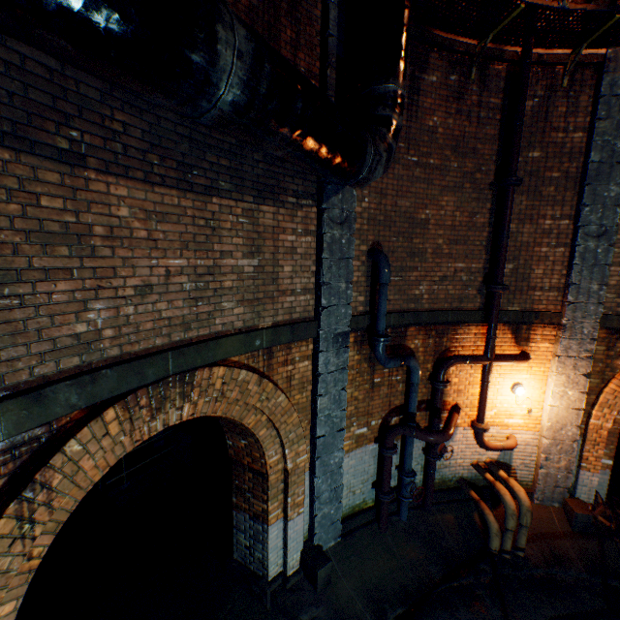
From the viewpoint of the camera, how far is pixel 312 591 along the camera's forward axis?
5.35 metres

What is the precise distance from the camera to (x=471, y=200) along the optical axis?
6184mm

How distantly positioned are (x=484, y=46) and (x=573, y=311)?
5.30m

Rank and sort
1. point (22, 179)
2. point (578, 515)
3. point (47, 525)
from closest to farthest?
1. point (22, 179)
2. point (47, 525)
3. point (578, 515)

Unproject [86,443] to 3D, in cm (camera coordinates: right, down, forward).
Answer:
(-190, 113, 264)

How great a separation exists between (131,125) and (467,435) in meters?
8.18

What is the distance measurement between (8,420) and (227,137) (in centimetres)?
341

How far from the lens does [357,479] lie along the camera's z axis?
641 centimetres

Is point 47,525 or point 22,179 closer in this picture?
point 22,179

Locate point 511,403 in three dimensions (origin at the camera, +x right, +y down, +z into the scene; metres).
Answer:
(4.58, 2.12, 7.03)

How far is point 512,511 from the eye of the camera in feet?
20.0

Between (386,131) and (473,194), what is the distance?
327 centimetres

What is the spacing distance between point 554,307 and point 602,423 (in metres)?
2.73

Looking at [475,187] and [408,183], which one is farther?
[475,187]

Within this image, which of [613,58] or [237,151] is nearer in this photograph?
[237,151]

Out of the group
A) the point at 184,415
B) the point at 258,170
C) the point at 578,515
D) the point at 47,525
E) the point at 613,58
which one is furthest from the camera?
the point at 578,515

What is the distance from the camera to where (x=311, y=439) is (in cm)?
549

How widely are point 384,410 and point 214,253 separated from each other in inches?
184

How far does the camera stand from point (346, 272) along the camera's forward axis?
5.18 metres

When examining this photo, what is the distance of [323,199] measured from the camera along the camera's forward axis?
4707 millimetres

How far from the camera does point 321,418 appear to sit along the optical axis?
5348mm

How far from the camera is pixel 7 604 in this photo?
234 centimetres

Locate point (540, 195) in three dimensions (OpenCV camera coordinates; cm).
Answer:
(466, -232, 628)
